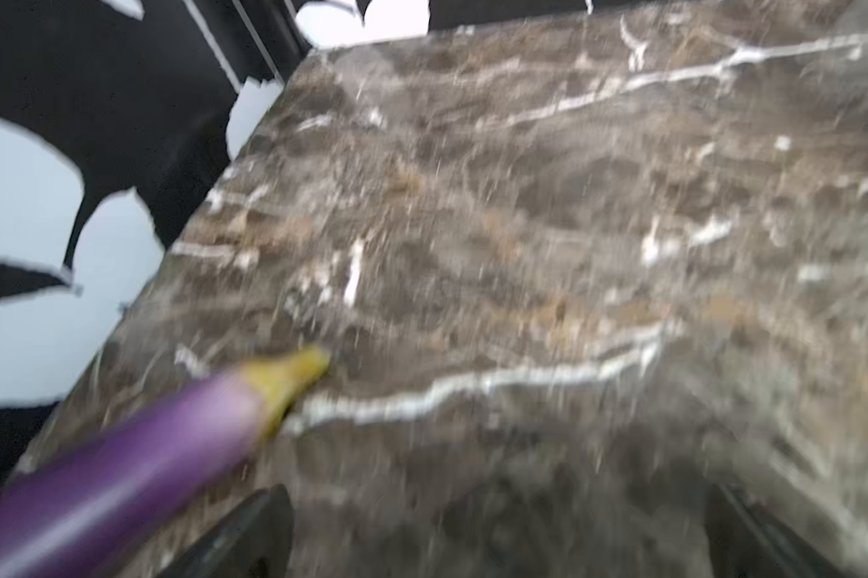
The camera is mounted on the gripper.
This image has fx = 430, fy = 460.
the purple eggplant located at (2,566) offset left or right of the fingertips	left by 15.1 cm
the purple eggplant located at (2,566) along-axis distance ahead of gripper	1.6 cm
